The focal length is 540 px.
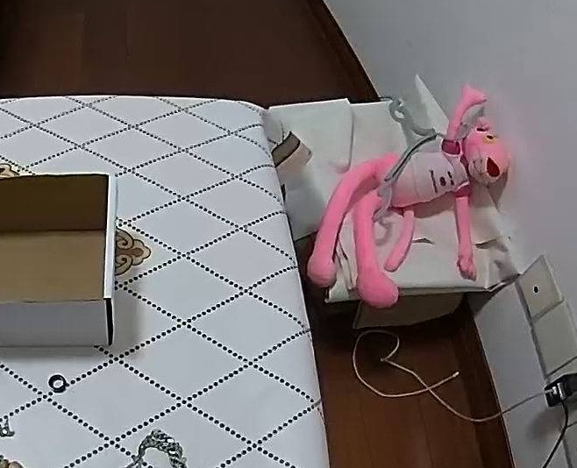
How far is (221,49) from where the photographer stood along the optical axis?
4.961 ft

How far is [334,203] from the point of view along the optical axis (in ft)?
2.918

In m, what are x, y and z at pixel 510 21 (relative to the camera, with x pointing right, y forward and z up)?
(0.405, 0.855, 0.388)

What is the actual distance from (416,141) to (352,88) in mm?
629

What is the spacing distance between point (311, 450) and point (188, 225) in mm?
232

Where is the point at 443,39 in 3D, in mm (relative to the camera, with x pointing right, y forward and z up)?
(338, 1066, 417)

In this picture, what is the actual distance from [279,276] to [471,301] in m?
0.644

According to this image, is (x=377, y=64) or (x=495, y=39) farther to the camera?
(x=377, y=64)

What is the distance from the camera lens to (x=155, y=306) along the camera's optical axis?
17.20 inches

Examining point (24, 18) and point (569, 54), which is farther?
point (24, 18)

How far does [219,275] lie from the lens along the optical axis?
1.550 feet

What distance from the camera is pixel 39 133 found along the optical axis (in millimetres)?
530

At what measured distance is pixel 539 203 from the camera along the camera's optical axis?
0.829 m

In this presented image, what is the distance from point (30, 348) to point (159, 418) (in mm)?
119

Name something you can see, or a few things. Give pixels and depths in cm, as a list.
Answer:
- patterned table (218, 295): 45.9 cm
- empty white cardboard box (3, 259): 42.4 cm
- pink plush toy (416, 189): 92.9 cm

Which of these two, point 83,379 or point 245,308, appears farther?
point 245,308

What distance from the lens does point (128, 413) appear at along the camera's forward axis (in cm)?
37.5

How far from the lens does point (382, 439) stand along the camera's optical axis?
890 millimetres
